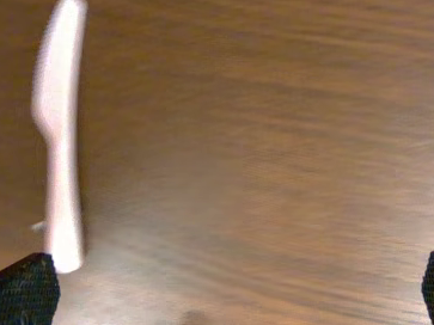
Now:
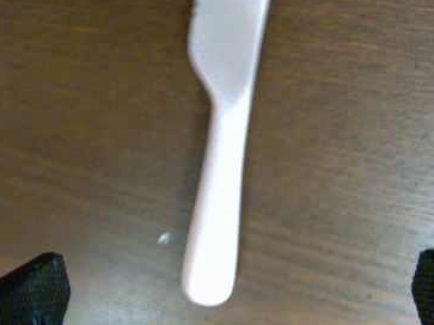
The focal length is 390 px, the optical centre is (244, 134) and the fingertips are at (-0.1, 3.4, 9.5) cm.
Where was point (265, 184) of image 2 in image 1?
[94, 191]
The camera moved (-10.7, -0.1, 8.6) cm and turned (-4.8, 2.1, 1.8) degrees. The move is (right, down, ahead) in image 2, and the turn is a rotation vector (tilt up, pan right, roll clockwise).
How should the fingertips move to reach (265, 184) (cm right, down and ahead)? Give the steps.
Same point in image 1: (94, 191)
Lens distortion: small
Corrected for the turn = (94, 191) rotated by (4.8, -2.1, -1.8) degrees = (80, 163)
Disparity in x = 80 - 265 = -185 px
Pixels from centre = 80 - 244 = -164 px
Depth = (focal length * move right - pixels from centre * move ahead) / disparity = (390 * (-10.7) - (-164) * 8.6) / (-185) = (-4173 - (-1410.4)) / (-185) = -2762.6 / (-185) = 14.9 cm
Right of the camera = (x - centre x) * depth / focal length = (265 - 244) * 14.9 / 390 = 0.8 cm
Down from the camera = (y - centre y) * depth / focal length = (184 - 134) * 14.9 / 390 = 1.9 cm
Offset = (right, down, depth) - fingertips = (0.8, 1.9, 14.9) - (-0.1, 3.4, 9.5) = (0.9, -1.5, 5.4) cm
Between the fingers? no
